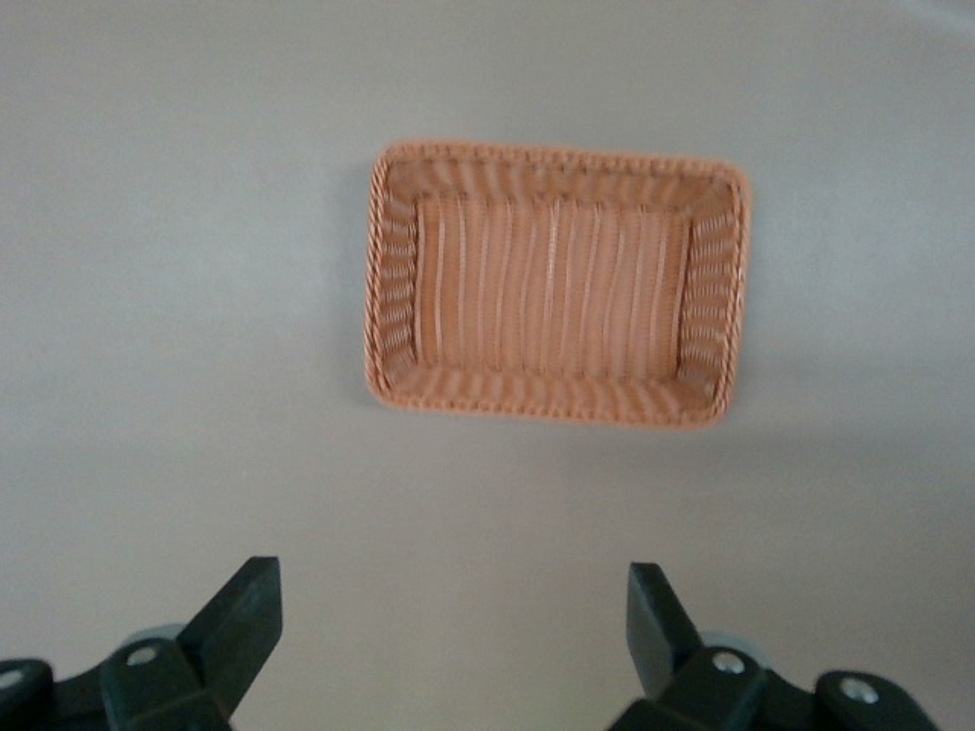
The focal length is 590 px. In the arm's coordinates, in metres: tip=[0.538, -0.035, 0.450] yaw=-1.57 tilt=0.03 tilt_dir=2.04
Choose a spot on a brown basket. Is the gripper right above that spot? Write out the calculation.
Brown basket: pixel (392, 290)
Going straight down, the gripper lands at: (493, 392)
Offset right in the picture ≈ -0.094 m
Offset up in the picture ≈ 0.102 m
Picture right, in the arm's axes = (cos(yaw), sin(yaw)) = (cos(-1.57), sin(-1.57)) = (0.001, -1.000)
Picture up, in the arm's axes = (-sin(yaw), cos(yaw)) = (1.000, 0.001)
Move = offset right * picture right + offset up * picture up = -0.094 * (0.001, -1.000) + 0.102 * (1.000, 0.001) = (0.102, 0.094) m
New position = tip + move = (0.538, -0.035) + (0.102, 0.094) = (0.640, 0.059) m
Distance to move = sqrt(0.102^2 + 0.094^2) = 0.139 m
Lined up (within 0.02 m)? 0.139 >= 0.02, so no
